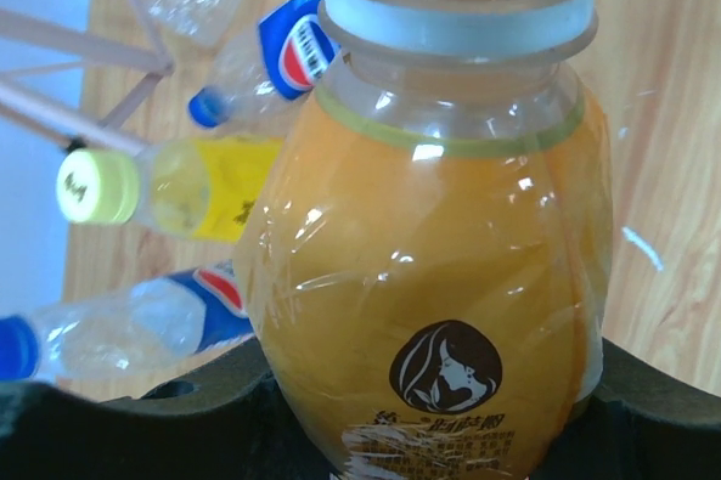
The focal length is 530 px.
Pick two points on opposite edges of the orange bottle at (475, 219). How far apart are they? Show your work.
Real size ≈ 4.7 cm
Endpoints: (249, 219), (612, 219)
Size in pixels = 612 - 249 = 363 px
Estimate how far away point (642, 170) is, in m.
0.317
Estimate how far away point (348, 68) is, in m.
0.063
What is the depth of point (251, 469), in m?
0.062
